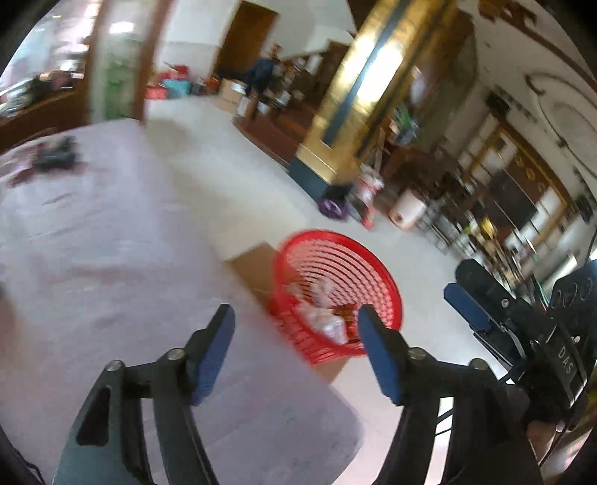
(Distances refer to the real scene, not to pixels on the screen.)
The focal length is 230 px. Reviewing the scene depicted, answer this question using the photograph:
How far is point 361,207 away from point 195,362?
2258mm

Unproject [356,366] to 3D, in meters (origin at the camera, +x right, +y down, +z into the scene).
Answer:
(0.313, 0.627, 1.080)

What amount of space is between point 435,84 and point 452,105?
5.510 ft

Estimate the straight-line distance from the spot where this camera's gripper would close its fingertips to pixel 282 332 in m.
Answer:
0.142

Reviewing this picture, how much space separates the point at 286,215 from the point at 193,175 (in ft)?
2.739

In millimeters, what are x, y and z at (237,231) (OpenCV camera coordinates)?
(-393, -106, 1444)

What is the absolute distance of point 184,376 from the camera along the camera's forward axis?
6.4 centimetres

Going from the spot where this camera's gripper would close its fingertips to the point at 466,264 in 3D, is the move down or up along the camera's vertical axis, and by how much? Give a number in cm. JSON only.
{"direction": "up", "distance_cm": 2.4}

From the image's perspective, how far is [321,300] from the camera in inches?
15.35

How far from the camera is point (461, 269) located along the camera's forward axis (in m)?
0.121

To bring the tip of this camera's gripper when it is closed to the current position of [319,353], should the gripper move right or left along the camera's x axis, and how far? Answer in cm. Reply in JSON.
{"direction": "right", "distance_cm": 2.7}

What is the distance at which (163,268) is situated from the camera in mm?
245

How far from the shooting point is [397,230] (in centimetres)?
239.1

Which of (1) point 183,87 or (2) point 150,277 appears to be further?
(1) point 183,87

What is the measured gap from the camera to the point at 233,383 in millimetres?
189

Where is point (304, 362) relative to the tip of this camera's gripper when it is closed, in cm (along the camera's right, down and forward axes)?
(0.8, 9.5, 10.7)

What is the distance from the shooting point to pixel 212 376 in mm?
76

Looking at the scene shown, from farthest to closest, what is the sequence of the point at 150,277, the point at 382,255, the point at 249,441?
the point at 382,255 > the point at 150,277 > the point at 249,441

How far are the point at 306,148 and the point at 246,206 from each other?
0.812 m

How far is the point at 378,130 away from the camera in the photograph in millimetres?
1725

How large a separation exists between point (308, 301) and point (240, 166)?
1912mm

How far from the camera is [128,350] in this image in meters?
0.167

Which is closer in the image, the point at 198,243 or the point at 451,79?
the point at 198,243

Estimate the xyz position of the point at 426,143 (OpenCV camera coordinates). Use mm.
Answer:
(2297, -1874, 3322)

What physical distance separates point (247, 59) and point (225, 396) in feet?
17.557

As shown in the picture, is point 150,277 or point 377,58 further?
point 377,58

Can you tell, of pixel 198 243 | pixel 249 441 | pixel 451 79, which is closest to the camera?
pixel 249 441
